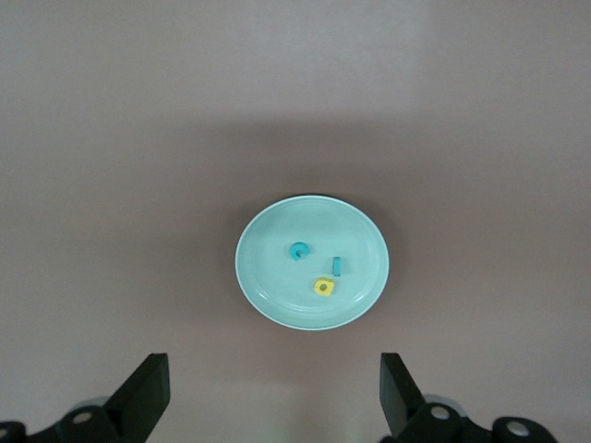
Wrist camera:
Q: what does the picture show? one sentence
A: A view past two black gripper fingers of a plate holding three small colored pieces on a plain surface.
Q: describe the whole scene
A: A light turquoise plate sits on a plain, pale greyish surface with a few small blue and yellow pieces on it. Two black gripper fingers reach in from the bottom corners. Soft shadows fall on the surface around the plate.
Q: Does the green plate at [268, 277] appear on the left or right relative to the tool tip?
A: left
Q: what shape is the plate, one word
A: Round
